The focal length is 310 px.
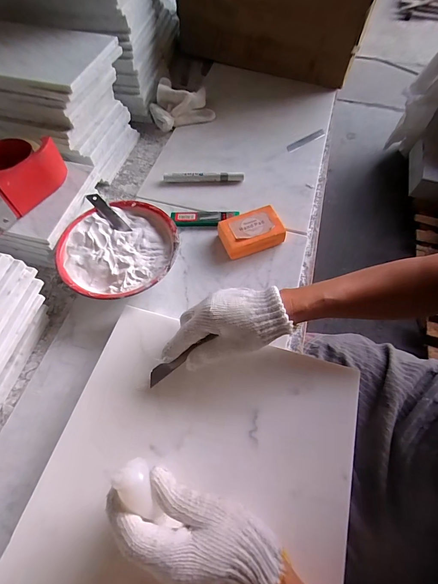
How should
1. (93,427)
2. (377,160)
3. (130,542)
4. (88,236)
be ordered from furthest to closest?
(377,160) → (88,236) → (93,427) → (130,542)

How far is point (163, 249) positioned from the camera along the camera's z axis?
454 millimetres

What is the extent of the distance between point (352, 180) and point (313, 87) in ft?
3.222

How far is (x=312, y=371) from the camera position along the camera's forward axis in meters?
0.370

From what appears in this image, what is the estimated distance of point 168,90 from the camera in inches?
24.77

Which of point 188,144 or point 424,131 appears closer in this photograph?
point 188,144

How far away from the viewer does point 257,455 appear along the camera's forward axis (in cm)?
33.0

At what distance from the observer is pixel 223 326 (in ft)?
1.073

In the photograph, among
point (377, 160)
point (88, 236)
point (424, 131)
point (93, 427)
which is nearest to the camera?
point (93, 427)

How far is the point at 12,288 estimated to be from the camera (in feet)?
1.195

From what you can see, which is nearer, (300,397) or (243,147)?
(300,397)

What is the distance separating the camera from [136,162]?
2.007 feet

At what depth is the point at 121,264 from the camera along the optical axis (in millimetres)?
434

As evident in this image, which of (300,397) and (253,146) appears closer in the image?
(300,397)

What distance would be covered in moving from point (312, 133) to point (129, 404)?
59.3 centimetres

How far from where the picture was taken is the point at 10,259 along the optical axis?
0.357m

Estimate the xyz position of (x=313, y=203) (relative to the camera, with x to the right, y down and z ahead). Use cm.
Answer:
(16.7, -15.5, 55.0)

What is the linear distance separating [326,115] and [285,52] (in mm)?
185

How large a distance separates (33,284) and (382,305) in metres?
0.418

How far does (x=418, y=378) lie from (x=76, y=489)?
0.449m

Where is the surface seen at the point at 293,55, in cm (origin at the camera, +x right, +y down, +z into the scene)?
(16.9, -53.6, 70.9)

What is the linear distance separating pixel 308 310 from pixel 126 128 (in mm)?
509

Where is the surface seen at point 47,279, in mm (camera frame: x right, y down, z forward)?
(-266, -19, 484)
